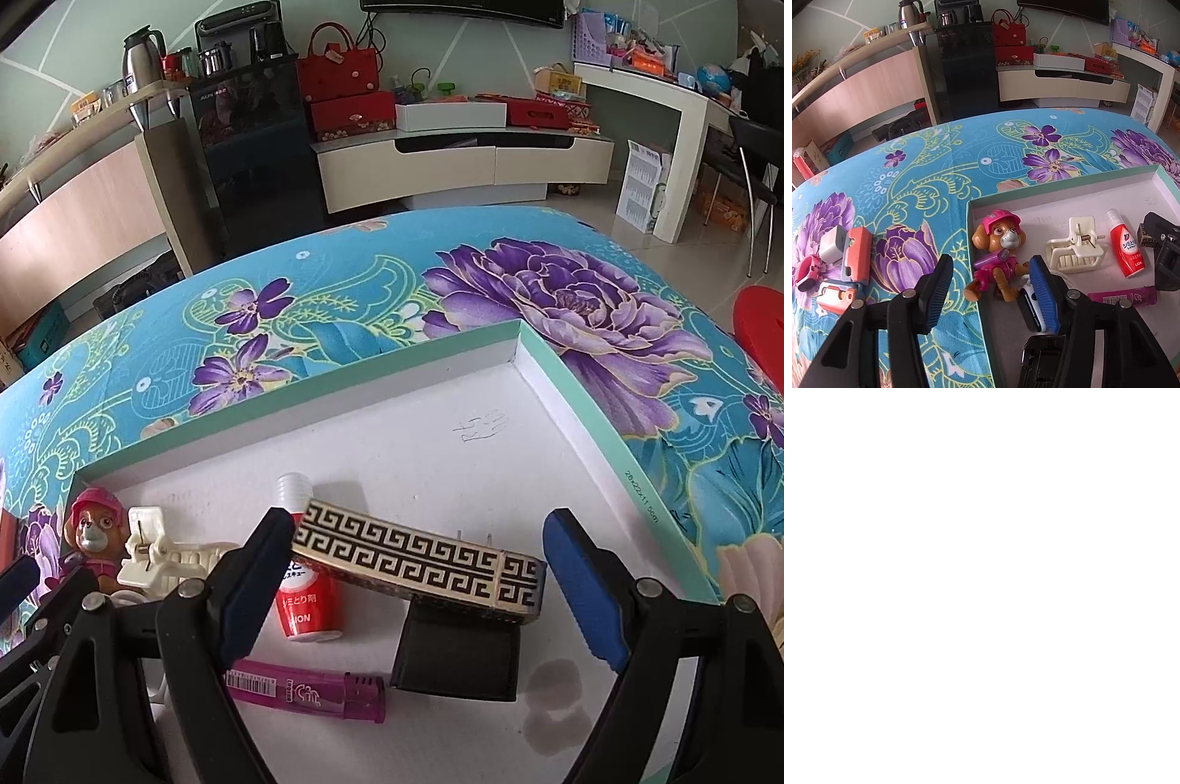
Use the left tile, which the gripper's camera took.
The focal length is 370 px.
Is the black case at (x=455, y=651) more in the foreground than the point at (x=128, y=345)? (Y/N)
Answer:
Y
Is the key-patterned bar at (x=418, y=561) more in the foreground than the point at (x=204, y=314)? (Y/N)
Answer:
Y
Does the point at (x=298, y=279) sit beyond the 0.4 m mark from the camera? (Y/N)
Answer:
N
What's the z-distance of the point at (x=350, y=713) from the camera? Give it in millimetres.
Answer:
98 mm
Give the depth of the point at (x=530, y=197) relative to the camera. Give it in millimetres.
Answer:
1382 mm
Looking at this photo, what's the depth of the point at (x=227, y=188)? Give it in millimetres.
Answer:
960 mm
